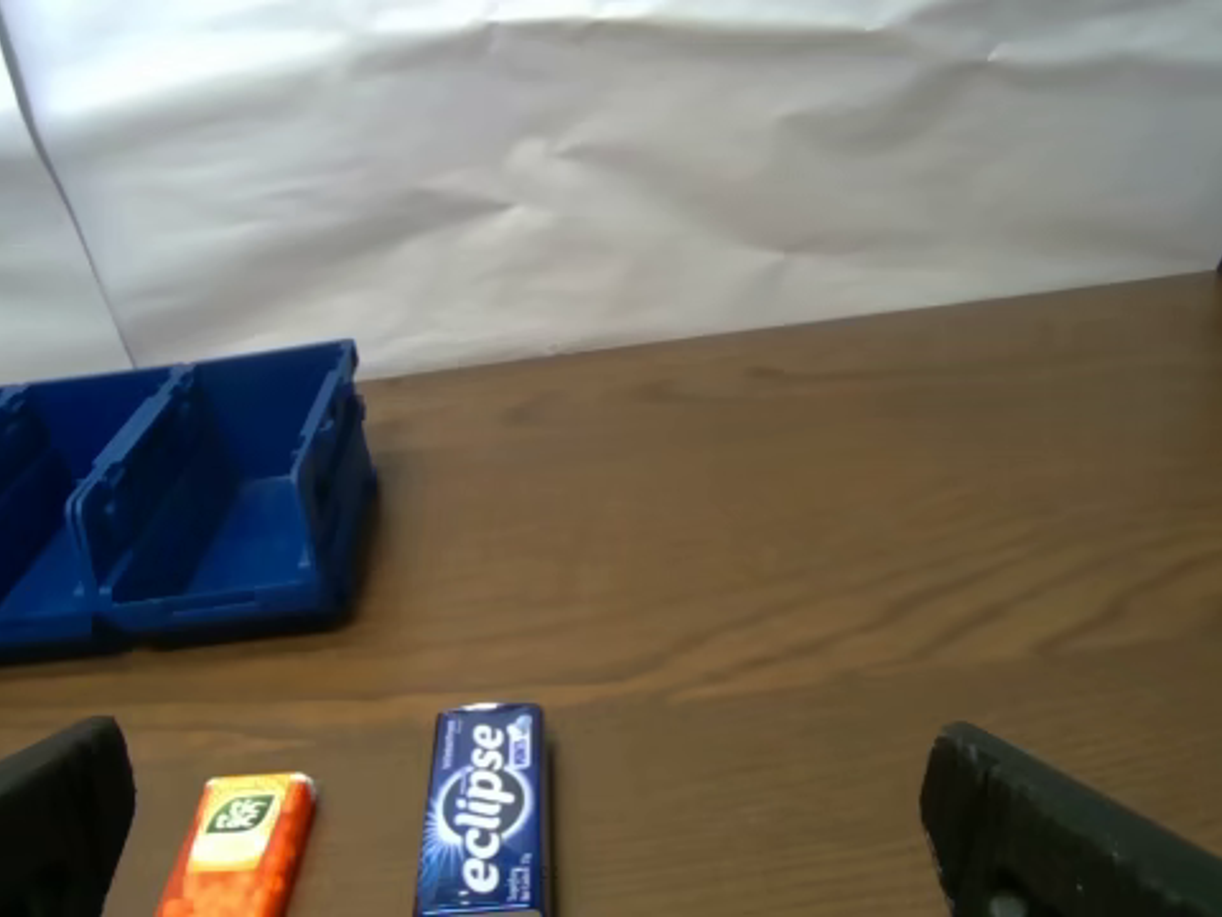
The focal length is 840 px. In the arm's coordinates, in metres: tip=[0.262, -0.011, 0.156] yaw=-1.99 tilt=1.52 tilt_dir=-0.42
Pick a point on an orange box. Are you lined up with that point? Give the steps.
Orange box: at (230, 880)
Spot straight below the gripper: below the picture
Error right in the picture ≈ -0.120 m
Error up in the picture ≈ 0.087 m
Picture right, in the arm's axes = (cos(yaw), sin(yaw)) = (cos(-1.99), sin(-1.99)) = (-0.407, -0.913)
Picture up, in the arm's axes = (-sin(yaw), cos(yaw)) = (0.913, -0.407)
Move = error right × picture right + error up × picture up = -0.120 × (-0.407, -0.913) + 0.087 × (0.913, -0.407) = (0.128, 0.074) m
New position = tip + move = (0.262, -0.011) + (0.128, 0.074) = (0.390, 0.063) m
Length of the move = √(0.128² + 0.074²) = 0.148 m
Lined up (within 0.02 m)? 0.148 ≥ 0.02, so no
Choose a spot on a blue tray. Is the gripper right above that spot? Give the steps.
Blue tray: at (90, 513)
Spot straight below the gripper: below the picture
Error right in the picture ≈ -0.209 m
Error up in the picture ≈ 0.223 m
Picture right, in the arm's axes = (cos(yaw), sin(yaw)) = (cos(-1.99), sin(-1.99)) = (-0.407, -0.913)
Picture up, in the arm's axes = (-sin(yaw), cos(yaw)) = (0.913, -0.407)
Move = error right × picture right + error up × picture up = -0.209 × (-0.407, -0.913) + 0.223 × (0.913, -0.407) = (0.289, 0.100) m
New position = tip + move = (0.262, -0.011) + (0.289, 0.100) = (0.551, 0.089) m
Length of the move = √(0.289² + 0.100²) = 0.306 m
Lined up (within 0.02 m)? 0.306 ≥ 0.02, so no
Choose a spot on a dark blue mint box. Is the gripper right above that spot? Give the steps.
Dark blue mint box: at (484, 839)
Spot straight below the gripper: below the picture
Error right in the picture ≈ -0.038 m
Error up in the picture ≈ 0.092 m
Picture right, in the arm's axes = (cos(yaw), sin(yaw)) = (cos(-1.99), sin(-1.99)) = (-0.407, -0.913)
Picture up, in the arm's axes = (-sin(yaw), cos(yaw)) = (0.913, -0.407)
Move = error right × picture right + error up × picture up = -0.038 × (-0.407, -0.913) + 0.092 × (0.913, -0.407) = (0.099, -0.003) m
New position = tip + move = (0.262, -0.011) + (0.099, -0.003) = (0.361, -0.014) m
Length of the move = √(0.099² + (-0.003)²) = 0.099 m
Lined up (within 0.02 m)? 0.099 ≥ 0.02, so no
